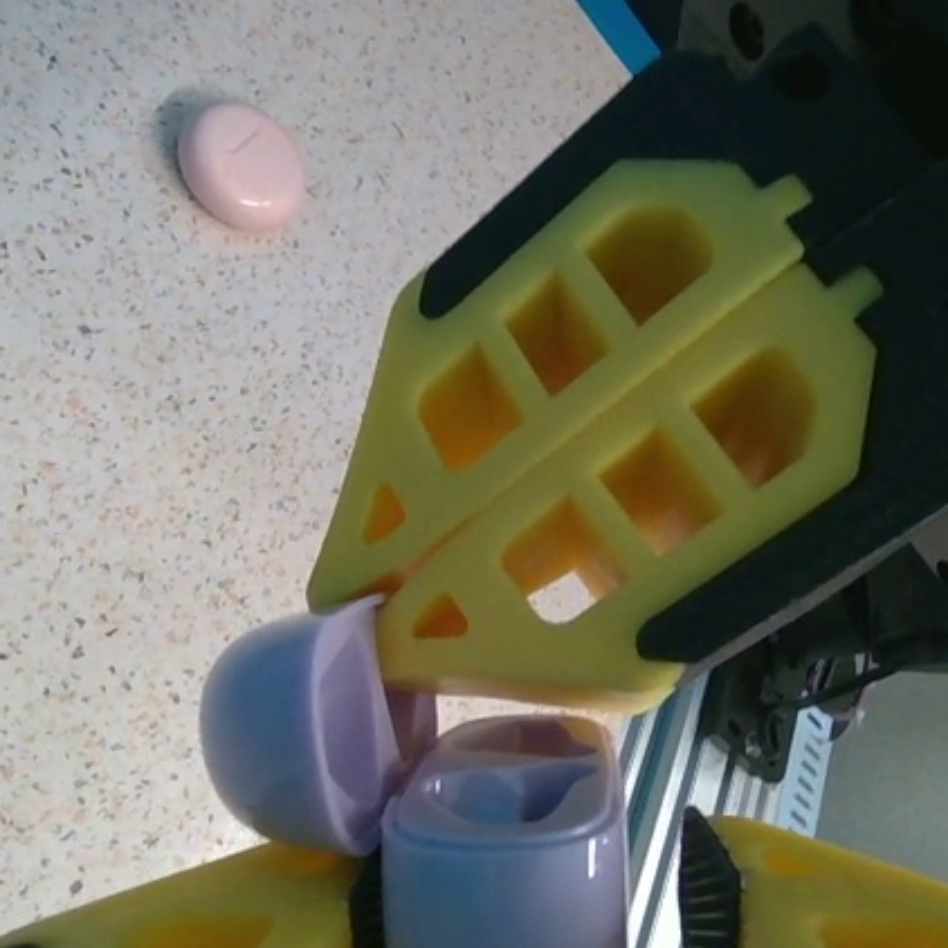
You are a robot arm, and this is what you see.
teleop here, will the pale pink-beige case at (239, 165) fit between the pads at 1.9 cm open?
=> No
Find the distance between the purple charging case at (504, 899) and the camera. Give it in centimetres.
=> 7.1
